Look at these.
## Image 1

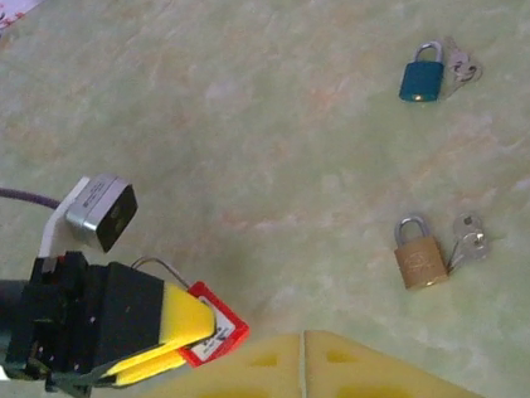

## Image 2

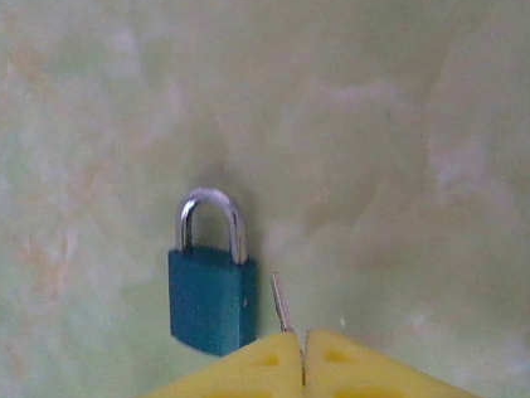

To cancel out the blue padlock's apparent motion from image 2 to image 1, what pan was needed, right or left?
right

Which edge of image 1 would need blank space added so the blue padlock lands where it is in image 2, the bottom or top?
top

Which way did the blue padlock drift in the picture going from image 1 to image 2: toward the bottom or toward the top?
toward the bottom

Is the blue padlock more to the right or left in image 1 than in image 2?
right

